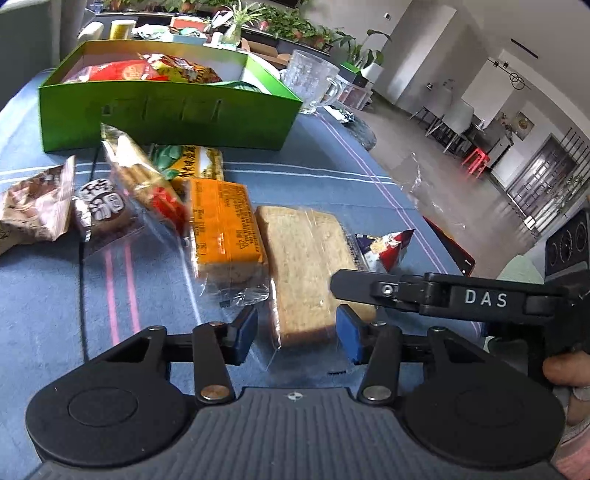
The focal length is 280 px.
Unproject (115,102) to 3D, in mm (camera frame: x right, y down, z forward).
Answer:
(-157, -128, 180)

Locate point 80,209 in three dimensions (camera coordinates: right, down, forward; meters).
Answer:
(-0.132, -0.024, 0.132)

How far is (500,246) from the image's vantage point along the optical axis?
2.288 metres

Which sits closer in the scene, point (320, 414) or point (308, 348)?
point (320, 414)

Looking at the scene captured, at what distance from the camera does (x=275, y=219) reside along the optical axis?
0.184 meters

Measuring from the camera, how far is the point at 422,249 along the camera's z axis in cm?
30.3

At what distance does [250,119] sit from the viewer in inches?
10.40

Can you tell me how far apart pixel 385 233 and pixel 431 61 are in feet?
14.744

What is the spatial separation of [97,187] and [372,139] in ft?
3.780

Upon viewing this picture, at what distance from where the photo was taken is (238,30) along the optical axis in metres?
0.963

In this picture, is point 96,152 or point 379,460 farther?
point 96,152

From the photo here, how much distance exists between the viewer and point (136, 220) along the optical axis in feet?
0.552

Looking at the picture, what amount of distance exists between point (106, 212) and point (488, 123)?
553.4cm

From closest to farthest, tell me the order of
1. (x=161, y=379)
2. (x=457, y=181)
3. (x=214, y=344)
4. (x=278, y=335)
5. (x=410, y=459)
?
1. (x=410, y=459)
2. (x=161, y=379)
3. (x=214, y=344)
4. (x=278, y=335)
5. (x=457, y=181)

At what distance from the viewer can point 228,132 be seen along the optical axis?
0.265 meters

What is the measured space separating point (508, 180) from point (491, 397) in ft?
20.248

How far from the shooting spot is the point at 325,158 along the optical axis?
1.144ft
